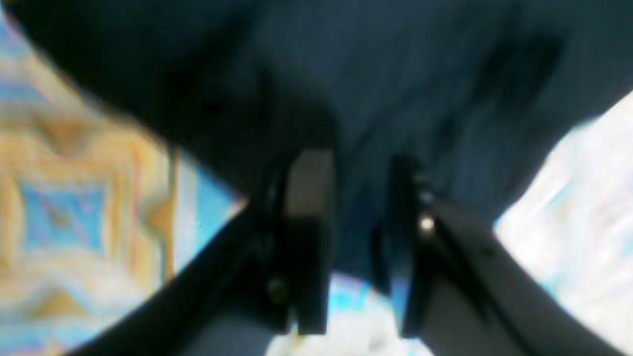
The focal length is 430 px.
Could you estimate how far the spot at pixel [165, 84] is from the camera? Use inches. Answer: The depth is 7 in.
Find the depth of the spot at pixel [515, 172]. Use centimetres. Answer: Around 18 cm.
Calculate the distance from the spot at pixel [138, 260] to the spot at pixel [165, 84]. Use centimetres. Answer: roughly 7 cm
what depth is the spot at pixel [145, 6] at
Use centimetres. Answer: I'd estimate 17 cm.
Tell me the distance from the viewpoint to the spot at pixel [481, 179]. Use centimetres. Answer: I'd estimate 18 cm.
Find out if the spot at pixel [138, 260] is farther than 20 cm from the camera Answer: Nope
